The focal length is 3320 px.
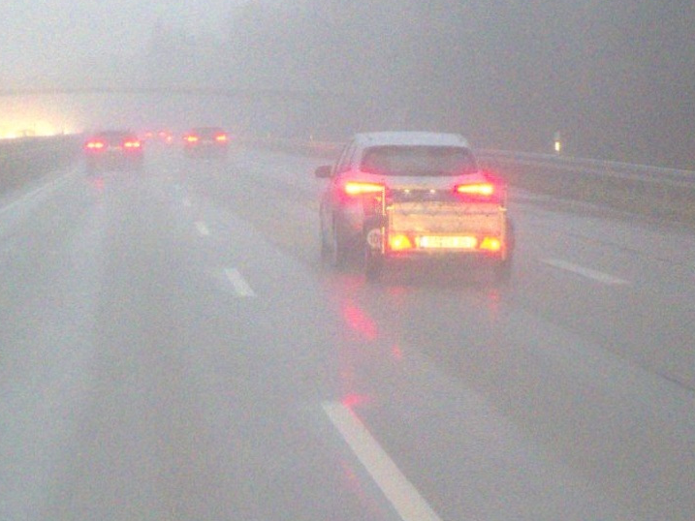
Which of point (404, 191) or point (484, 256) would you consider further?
point (404, 191)

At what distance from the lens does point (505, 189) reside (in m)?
32.1

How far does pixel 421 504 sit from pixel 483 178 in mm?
21399

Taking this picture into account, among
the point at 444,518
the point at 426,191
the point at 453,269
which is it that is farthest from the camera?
the point at 426,191

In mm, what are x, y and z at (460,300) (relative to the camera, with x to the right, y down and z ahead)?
(1088, 384, 32020)

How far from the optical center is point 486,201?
35.1m

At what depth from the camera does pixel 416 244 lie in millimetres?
32279

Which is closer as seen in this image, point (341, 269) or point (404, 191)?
point (341, 269)

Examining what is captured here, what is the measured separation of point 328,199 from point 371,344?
1.45m

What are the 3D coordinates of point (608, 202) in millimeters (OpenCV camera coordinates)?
(2500, -556, 32050)

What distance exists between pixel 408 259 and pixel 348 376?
1.26m

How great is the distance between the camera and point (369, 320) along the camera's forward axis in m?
31.9

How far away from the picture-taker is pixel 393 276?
32.0 metres

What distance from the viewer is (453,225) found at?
32.0 meters

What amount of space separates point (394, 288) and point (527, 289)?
1282mm

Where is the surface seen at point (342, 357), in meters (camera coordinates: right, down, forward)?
(-0.05, 0.93, 31.94)

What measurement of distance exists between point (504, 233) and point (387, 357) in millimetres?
1639

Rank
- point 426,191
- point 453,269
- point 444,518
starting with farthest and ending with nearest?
1. point 426,191
2. point 453,269
3. point 444,518

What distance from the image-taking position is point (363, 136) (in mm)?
32098

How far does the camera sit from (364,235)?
32.0 m

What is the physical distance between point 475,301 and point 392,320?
83 centimetres

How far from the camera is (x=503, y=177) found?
105 feet

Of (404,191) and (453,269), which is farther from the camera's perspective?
(404,191)
